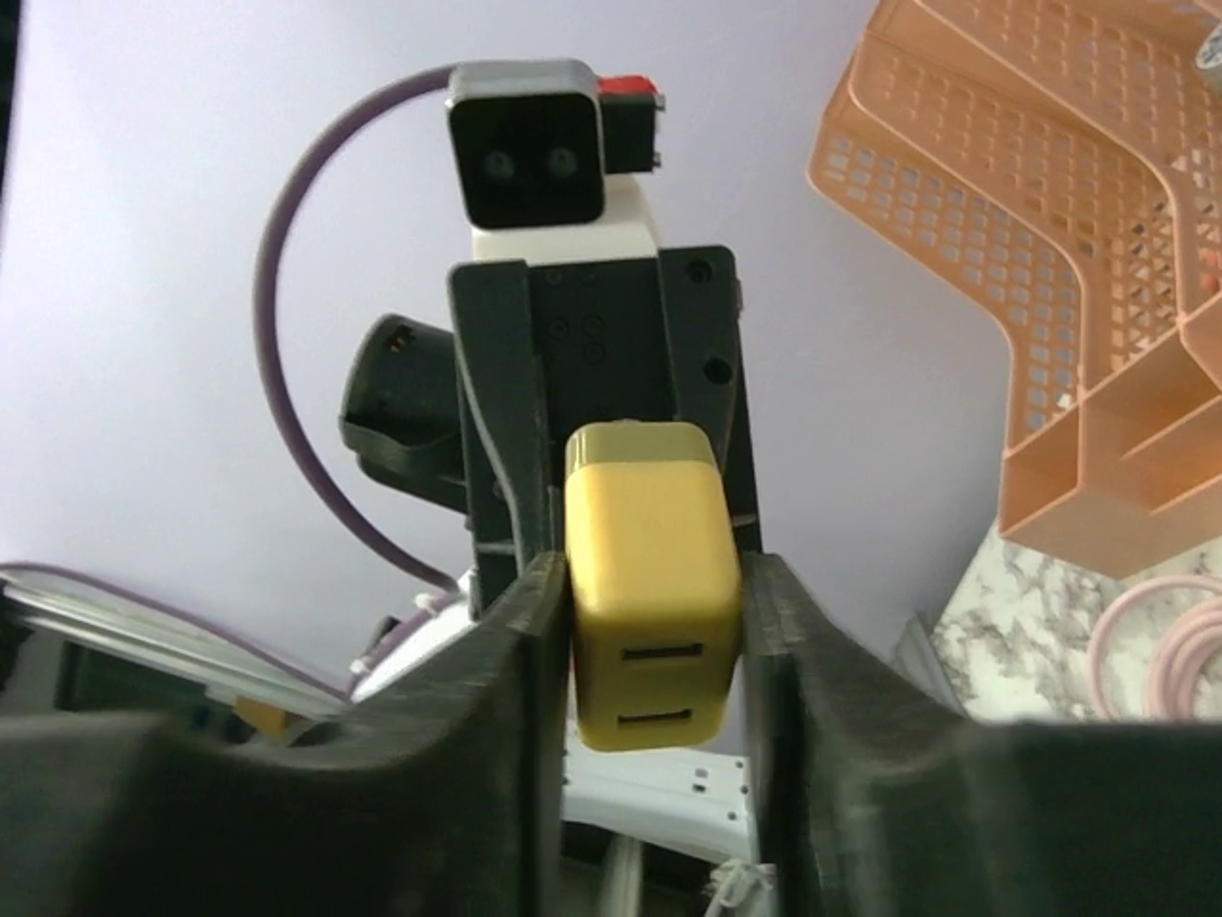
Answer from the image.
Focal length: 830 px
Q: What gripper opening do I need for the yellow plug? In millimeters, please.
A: approx. 25 mm
